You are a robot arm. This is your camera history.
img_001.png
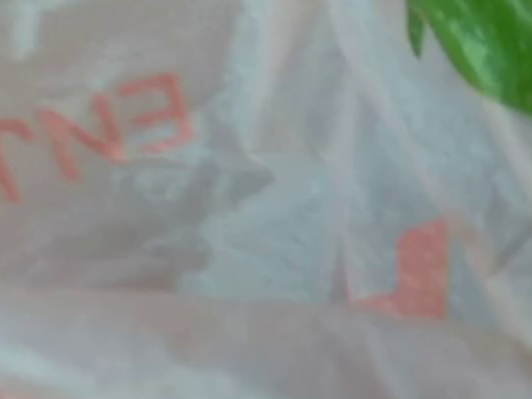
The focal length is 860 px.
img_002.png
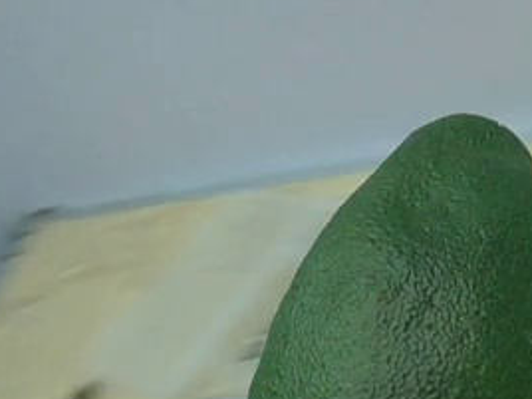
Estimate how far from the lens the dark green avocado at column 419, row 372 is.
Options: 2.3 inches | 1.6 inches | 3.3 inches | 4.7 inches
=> 4.7 inches
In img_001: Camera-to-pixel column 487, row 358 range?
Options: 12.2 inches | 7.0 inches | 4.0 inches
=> 7.0 inches
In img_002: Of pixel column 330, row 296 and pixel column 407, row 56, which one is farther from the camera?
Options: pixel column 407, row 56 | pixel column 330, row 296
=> pixel column 407, row 56
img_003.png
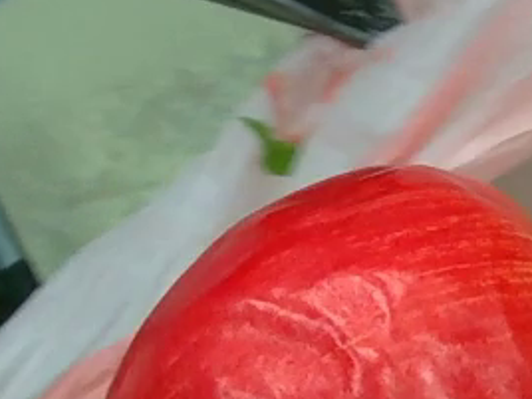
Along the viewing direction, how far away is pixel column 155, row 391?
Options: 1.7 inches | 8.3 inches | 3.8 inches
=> 3.8 inches
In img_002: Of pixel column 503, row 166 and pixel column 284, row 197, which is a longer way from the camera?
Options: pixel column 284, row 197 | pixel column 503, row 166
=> pixel column 284, row 197
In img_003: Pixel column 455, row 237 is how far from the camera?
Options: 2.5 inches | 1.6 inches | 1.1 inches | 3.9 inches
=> 3.9 inches
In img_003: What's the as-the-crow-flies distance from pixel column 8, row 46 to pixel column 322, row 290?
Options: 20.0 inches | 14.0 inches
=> 20.0 inches
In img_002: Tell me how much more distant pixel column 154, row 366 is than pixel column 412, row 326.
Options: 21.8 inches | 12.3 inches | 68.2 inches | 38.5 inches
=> 21.8 inches
